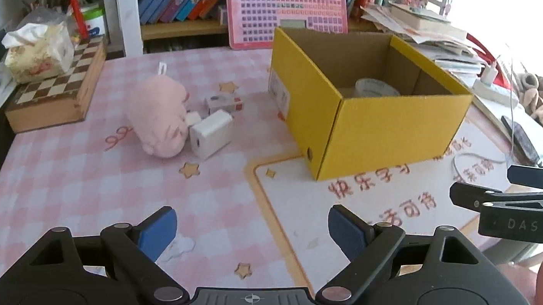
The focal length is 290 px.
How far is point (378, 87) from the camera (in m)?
0.47
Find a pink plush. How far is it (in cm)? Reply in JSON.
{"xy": [155, 109], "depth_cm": 32.3}
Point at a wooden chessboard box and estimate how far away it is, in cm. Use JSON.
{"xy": [59, 100], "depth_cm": 36.5}
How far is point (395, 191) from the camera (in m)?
0.34
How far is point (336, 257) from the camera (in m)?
0.27
